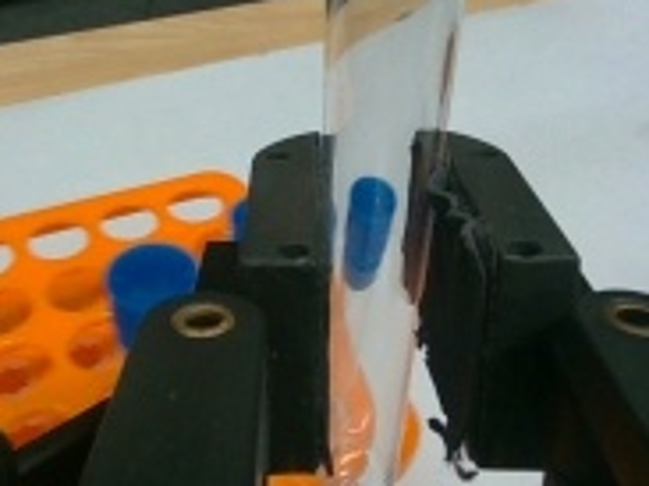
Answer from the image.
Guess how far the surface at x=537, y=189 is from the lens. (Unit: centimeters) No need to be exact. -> 36 cm
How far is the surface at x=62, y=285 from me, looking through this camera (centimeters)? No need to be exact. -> 22 cm
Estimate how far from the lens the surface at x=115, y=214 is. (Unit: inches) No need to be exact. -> 10 in
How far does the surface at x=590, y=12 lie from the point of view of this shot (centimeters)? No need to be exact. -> 52 cm
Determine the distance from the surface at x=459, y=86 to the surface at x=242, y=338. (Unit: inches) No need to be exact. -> 15 in
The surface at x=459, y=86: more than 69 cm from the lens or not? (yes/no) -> No
